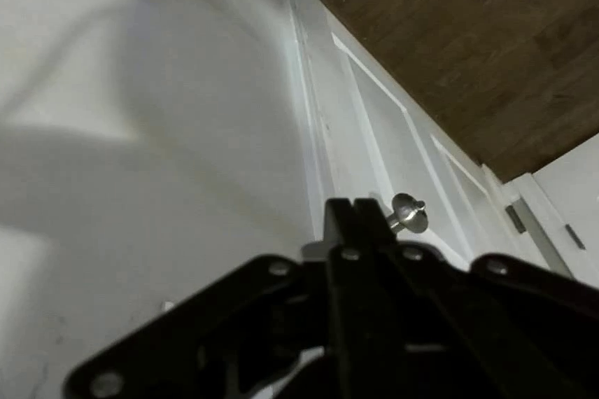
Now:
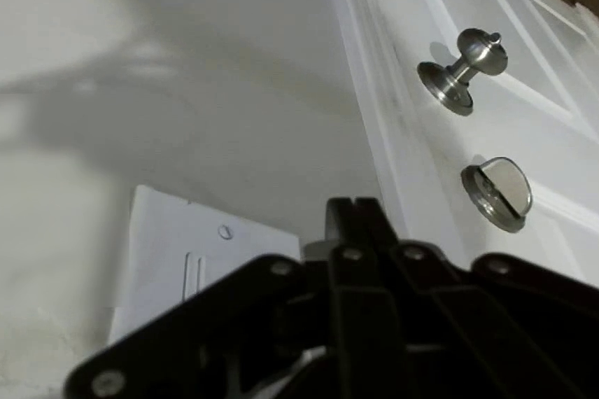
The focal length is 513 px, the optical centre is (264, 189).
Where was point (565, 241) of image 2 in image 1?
hidden
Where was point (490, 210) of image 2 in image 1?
hidden
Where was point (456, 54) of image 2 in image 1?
[389, 209]
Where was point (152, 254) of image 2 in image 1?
hidden
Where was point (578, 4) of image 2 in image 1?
[484, 165]
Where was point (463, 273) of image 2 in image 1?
on the gripper
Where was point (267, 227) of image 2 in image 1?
hidden
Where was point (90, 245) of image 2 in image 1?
hidden
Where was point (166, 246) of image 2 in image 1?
hidden
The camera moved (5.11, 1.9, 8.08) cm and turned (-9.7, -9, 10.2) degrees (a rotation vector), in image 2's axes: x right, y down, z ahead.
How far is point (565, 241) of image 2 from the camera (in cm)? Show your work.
Match in image 1: hidden, so can't triangulate
Depth ≈ 43.9 cm
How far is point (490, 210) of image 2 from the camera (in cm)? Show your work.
Match in image 1: hidden, so can't triangulate
Depth ≈ 38.6 cm
